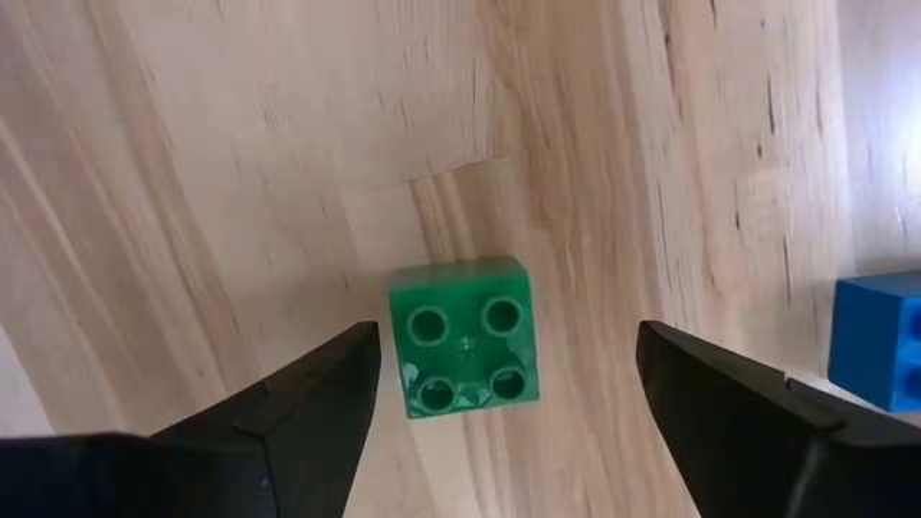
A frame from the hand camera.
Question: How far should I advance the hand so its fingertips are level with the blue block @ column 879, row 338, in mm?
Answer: 15mm forward.

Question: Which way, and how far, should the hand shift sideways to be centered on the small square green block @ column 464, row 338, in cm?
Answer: My estimate is 1.2cm left.

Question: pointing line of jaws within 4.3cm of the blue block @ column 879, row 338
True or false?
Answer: false

